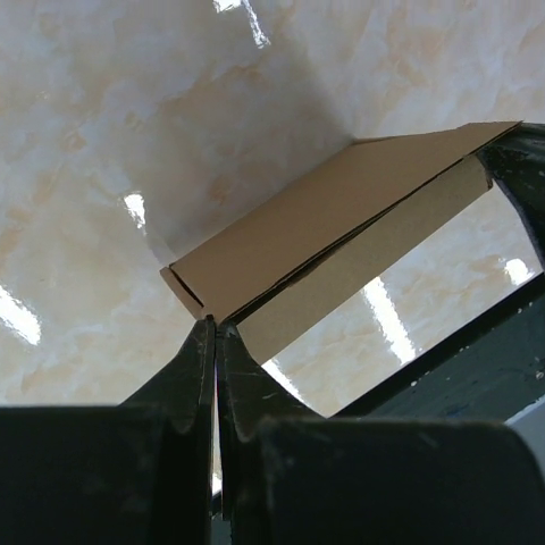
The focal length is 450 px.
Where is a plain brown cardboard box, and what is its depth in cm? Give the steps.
Pixel: (294, 258)
Edges: (214, 315), (503, 123)
Apparent span = √((503 − 214)² + (315 − 123)²) = 347 px
Physical span ≈ 12.8 cm
Depth = focal length × physical span / apparent span = 450 × 12.8 / 347 = 16.6 cm
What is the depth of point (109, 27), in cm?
19.4
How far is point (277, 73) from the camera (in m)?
0.222
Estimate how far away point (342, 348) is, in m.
0.318
